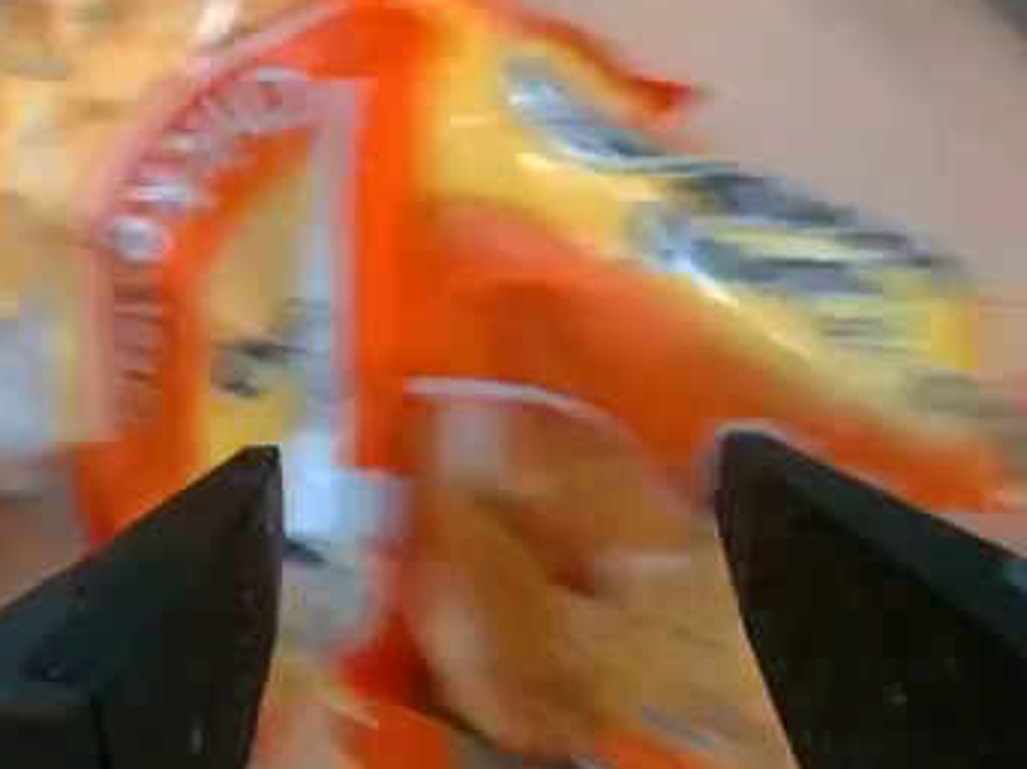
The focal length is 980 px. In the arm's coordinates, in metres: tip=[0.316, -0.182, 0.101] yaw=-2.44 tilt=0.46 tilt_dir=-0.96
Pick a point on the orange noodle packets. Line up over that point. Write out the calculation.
Orange noodle packets: at (376, 304)
Going straight down, the gripper lands at: (430, 457)
Offset right in the image ~ -0.014 m
Offset up in the image ~ 0.026 m
Image right, in the arm's axes = (cos(yaw), sin(yaw)) = (cos(-2.44), sin(-2.44)) = (-0.764, -0.645)
Image up, in the arm's axes = (-sin(yaw), cos(yaw)) = (0.645, -0.764)
Move = offset right * image right + offset up * image up = -0.014 * (-0.764, -0.645) + 0.026 * (0.645, -0.764) = (0.027, -0.011) m
New position = tip + move = (0.316, -0.182) + (0.027, -0.011) = (0.343, -0.193) m
Length of the move = sqrt(0.027**2 + (-0.011)**2) = 0.029 m
Lined up to begin with (within 0.02 m)? 0.029 >= 0.02, so no
